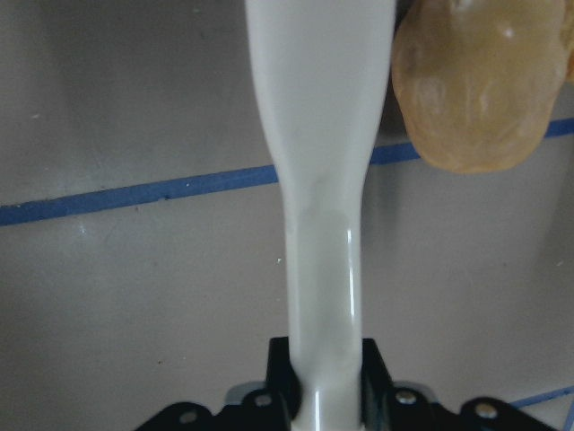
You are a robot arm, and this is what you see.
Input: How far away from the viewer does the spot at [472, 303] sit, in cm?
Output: Roughly 27.9 centimeters.
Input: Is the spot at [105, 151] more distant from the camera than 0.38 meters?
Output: No.
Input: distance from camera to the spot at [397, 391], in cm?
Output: Around 11.6 centimeters.
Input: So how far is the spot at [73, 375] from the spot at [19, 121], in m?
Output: Looks like 0.147 meters.
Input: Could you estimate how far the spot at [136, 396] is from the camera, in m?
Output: Around 0.257 meters.
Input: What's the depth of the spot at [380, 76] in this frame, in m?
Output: 0.129 meters or so.
